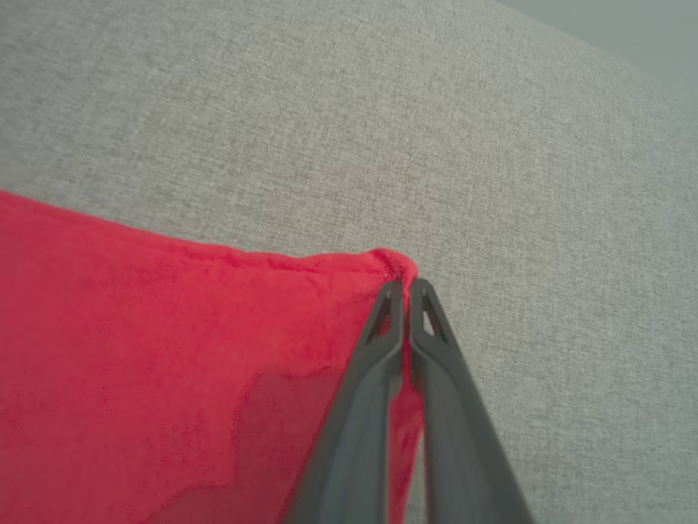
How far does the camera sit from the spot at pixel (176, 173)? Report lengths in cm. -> 13.5 centimeters
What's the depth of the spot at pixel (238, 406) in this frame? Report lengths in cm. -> 11.4 centimeters
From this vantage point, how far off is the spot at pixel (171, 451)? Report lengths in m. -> 0.108 meters
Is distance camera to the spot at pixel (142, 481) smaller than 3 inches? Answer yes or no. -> no
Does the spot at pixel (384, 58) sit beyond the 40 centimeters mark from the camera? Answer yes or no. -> no
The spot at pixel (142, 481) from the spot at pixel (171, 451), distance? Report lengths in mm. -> 10 millimeters
